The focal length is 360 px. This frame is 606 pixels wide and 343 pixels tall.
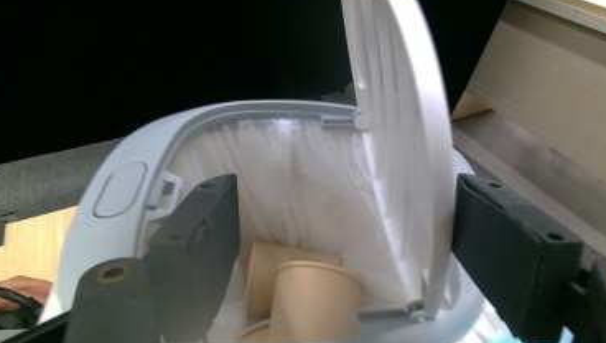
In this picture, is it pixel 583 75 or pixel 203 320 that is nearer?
pixel 203 320

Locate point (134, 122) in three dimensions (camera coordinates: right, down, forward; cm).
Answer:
(-65.2, -18.8, 140.3)

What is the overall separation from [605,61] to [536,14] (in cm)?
30.3

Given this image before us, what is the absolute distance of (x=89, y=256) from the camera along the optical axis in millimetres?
161

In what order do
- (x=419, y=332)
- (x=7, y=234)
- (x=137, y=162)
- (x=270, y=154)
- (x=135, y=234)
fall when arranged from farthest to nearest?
(x=7, y=234) → (x=270, y=154) → (x=137, y=162) → (x=135, y=234) → (x=419, y=332)

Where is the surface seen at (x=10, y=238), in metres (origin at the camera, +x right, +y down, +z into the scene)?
(-0.362, 0.083, 0.450)

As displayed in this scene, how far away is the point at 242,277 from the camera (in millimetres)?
334

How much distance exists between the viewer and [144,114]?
1385mm

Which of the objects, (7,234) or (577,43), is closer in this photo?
(7,234)

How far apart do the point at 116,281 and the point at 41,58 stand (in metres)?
1.371

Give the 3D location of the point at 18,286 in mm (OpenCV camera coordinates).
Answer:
(-242, 98, 309)

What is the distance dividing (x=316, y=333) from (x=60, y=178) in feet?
4.851

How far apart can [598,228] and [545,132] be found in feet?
1.496

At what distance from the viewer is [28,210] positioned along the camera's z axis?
126.8 cm

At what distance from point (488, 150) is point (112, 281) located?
198.3 centimetres

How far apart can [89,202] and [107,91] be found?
4.161 feet

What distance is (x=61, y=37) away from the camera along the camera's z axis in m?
1.105

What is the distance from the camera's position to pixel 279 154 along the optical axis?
279 mm

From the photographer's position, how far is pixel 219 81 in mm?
1337

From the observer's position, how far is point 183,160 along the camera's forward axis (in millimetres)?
239

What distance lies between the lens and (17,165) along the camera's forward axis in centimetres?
142.1

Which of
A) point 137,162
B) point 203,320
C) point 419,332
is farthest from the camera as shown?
point 137,162
